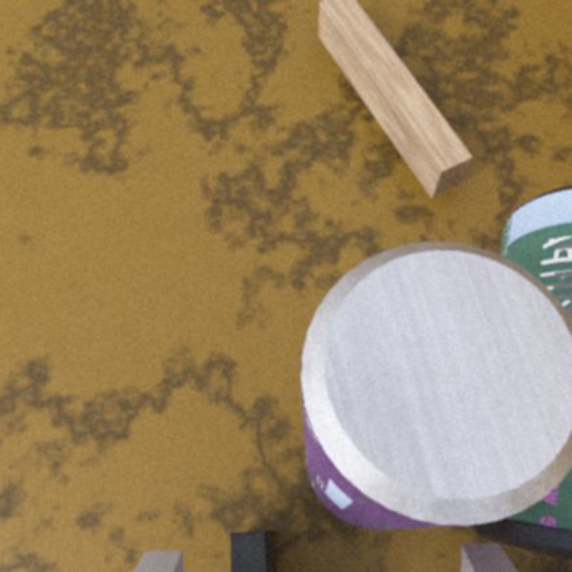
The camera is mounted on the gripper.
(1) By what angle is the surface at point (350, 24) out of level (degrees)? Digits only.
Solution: 0
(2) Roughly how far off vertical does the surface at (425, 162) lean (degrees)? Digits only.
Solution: 1
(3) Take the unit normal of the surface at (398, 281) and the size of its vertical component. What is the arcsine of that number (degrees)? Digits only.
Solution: 90
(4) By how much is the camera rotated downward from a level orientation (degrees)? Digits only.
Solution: 66
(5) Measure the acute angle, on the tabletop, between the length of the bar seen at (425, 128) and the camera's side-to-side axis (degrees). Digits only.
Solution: 63
